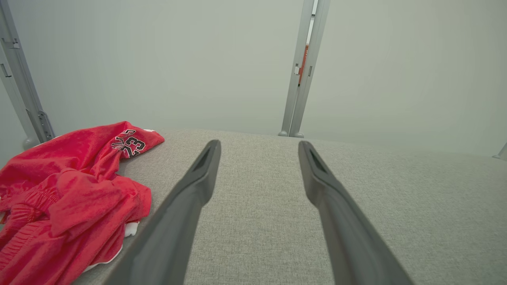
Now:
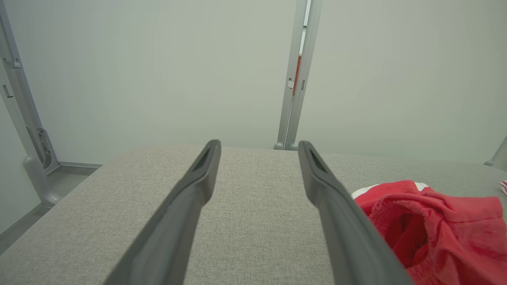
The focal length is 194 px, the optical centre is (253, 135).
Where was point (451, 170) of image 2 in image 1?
[461, 161]
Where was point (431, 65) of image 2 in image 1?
[443, 54]
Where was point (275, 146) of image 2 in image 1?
[279, 134]
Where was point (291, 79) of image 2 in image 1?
[298, 65]
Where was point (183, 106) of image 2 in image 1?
[186, 91]
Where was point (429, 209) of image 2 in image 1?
moved
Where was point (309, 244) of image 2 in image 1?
[319, 229]
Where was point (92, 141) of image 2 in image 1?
[93, 125]
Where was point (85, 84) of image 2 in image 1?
[86, 66]
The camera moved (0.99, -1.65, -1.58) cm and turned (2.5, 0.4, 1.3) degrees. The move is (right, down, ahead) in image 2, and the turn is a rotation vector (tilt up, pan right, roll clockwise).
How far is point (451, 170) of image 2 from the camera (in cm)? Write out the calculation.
Same point in image 1: (461, 161)
Lens distortion: too large to triangulate
Depth ≈ 46.5 cm
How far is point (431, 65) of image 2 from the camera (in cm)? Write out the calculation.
Same point in image 1: (443, 54)
Lens distortion: too large to triangulate
Depth ≈ 67.4 cm
